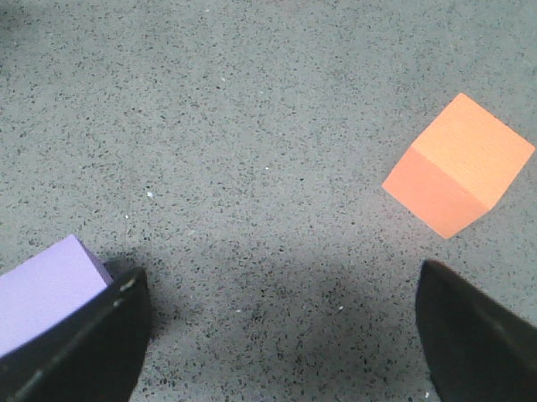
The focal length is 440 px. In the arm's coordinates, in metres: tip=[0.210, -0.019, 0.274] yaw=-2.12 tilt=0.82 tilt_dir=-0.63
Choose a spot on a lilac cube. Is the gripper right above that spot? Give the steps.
Lilac cube: pixel (45, 288)
Spot straight below the gripper: (270, 353)
Gap right in the image ≈ -0.110 m
Gap up in the image ≈ 0.025 m
Image right, in the arm's axes = (cos(yaw), sin(yaw)) = (cos(-2.12), sin(-2.12)) = (-0.522, -0.853)
Image up, in the arm's axes = (-sin(yaw), cos(yaw)) = (0.853, -0.522)
Move = gap right × image right + gap up × image up = -0.110 × (-0.522, -0.853) + 0.025 × (0.853, -0.522) = (0.079, 0.081) m
New position = tip + move = (0.210, -0.019) + (0.079, 0.081) = (0.289, 0.062) m
Length of the move = √(0.079² + 0.081²) = 0.113 m
Lined up (within 0.02 m)? 0.113 ≥ 0.02, so no
